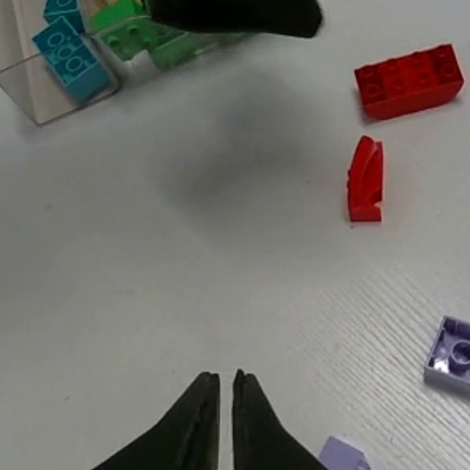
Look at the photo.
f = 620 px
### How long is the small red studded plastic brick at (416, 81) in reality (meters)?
0.062 m.

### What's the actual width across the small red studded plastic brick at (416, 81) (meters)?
0.034 m.

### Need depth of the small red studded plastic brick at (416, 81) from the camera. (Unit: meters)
0.387 m.

